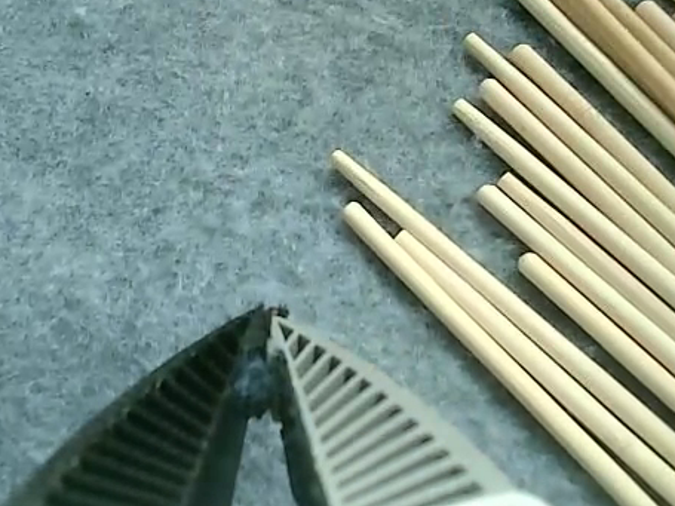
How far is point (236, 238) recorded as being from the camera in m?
0.168

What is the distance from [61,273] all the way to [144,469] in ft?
0.299

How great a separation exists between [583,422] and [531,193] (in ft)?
0.178

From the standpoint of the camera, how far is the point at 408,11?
18.8 cm

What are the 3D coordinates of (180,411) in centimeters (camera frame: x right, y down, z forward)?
(-2.4, 2.4, 10.1)

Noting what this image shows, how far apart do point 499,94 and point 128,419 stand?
4.87 inches

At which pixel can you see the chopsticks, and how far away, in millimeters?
[573, 309], 157 millimeters

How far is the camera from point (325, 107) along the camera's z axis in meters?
0.179

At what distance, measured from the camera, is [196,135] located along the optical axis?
178 millimetres

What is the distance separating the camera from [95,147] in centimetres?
17.8

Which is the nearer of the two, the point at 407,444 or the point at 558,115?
the point at 407,444

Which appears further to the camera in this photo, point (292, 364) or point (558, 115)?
point (558, 115)

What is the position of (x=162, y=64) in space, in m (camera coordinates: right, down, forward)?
(-0.050, -0.053, 0.186)

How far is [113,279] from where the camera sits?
0.539 ft

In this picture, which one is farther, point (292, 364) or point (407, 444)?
point (292, 364)

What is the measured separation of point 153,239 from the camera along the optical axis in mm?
168

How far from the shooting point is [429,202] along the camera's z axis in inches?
6.68
